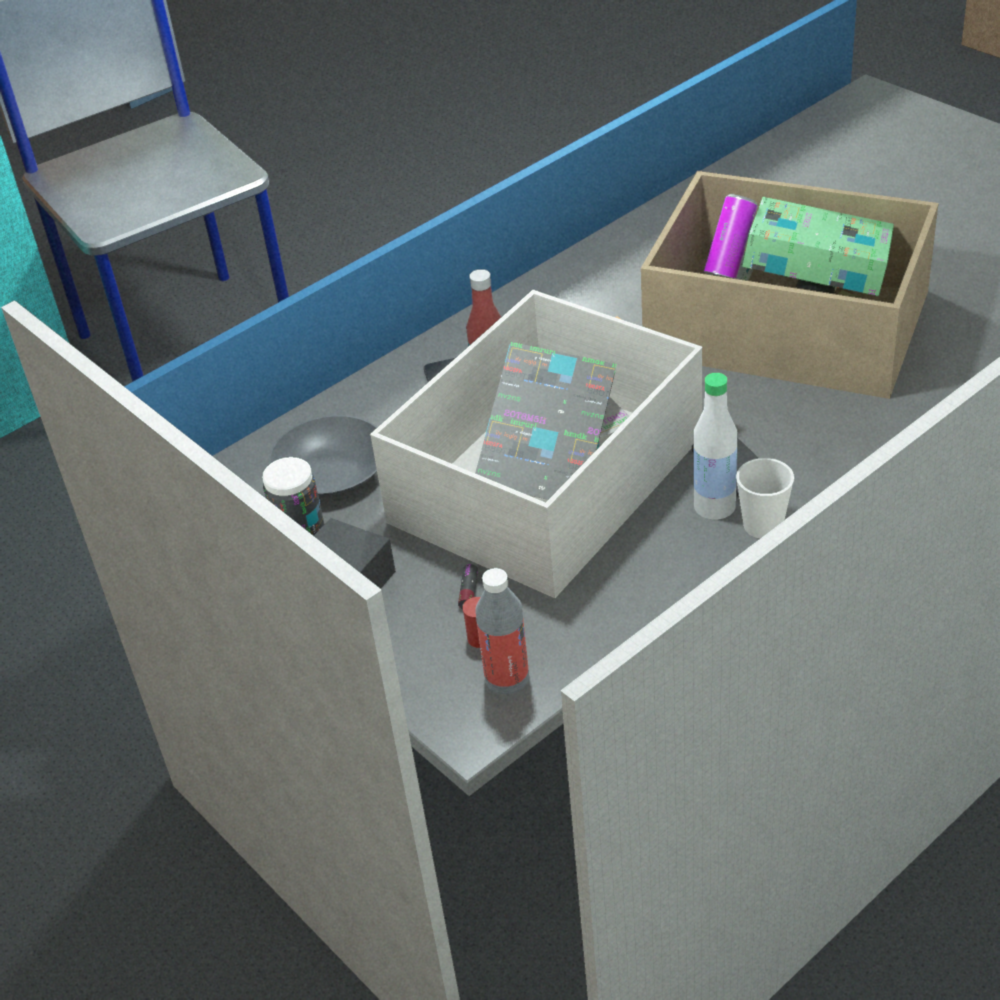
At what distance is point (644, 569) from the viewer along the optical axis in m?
2.197

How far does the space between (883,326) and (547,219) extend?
714 mm

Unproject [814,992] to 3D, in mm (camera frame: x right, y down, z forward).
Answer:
(477, 747, 2385)

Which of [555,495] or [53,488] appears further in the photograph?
[53,488]

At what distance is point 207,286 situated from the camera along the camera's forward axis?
3.961 m

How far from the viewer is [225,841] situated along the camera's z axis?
105.72 inches

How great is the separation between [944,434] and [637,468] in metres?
0.500

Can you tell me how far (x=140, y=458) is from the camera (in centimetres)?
196.8

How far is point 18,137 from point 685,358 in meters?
1.864

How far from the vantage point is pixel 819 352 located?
7.943 feet

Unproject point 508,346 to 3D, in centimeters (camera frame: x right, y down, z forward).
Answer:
(1.3, -23.6, 241.3)

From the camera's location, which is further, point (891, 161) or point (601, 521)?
point (891, 161)

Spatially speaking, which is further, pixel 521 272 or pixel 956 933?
pixel 521 272

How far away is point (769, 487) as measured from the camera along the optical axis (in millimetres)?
2231

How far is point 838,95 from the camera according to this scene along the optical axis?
10.303 ft

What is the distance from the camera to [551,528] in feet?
6.849

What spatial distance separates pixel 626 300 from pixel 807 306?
1.303 feet
